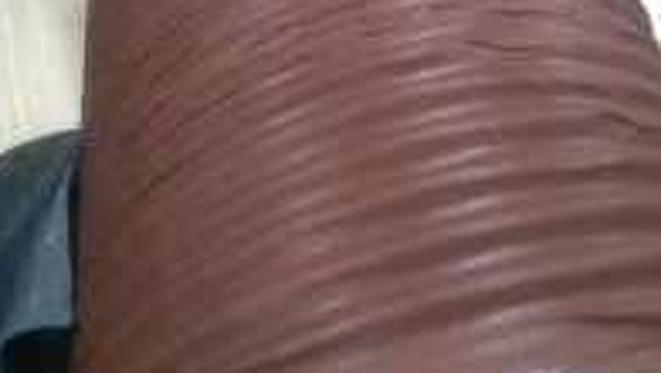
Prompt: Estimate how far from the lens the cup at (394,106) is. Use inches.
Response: Maybe 2.3 in.

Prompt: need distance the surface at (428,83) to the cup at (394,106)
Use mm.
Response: 3 mm or so.

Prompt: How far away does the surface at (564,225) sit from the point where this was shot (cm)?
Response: About 5.5 cm from the camera.

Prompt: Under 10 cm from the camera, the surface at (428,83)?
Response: yep

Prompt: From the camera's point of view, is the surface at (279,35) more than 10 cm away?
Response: nope

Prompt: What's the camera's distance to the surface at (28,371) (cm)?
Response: Roughly 7.0 cm.

